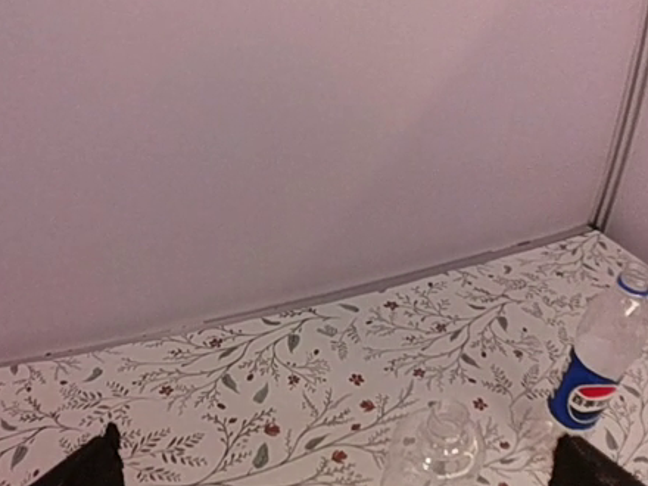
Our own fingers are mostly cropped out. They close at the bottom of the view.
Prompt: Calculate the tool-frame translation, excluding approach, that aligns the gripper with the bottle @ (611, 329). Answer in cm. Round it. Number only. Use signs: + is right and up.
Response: [23, -15]

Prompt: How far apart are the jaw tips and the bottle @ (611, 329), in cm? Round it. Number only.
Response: 36

